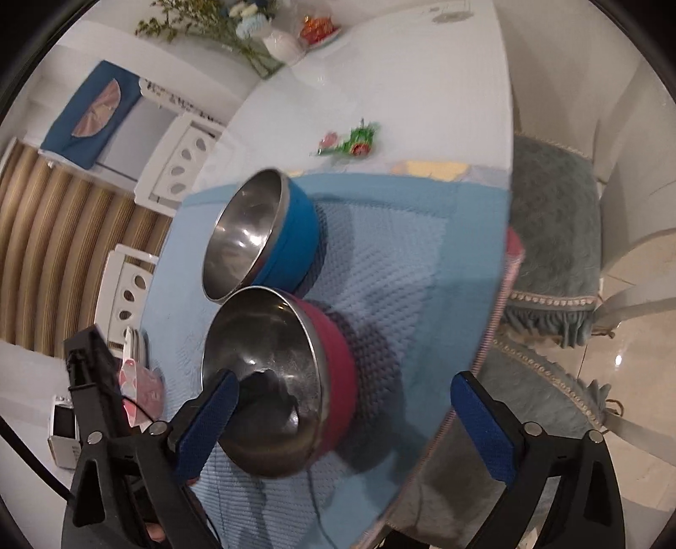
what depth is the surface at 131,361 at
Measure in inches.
14.7 in

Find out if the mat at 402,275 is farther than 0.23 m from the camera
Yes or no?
No

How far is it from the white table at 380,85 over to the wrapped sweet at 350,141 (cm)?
11.6 cm

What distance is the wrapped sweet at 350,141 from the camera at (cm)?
22.1 cm

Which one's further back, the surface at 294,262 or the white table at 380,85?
The white table at 380,85

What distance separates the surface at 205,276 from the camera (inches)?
8.1 in

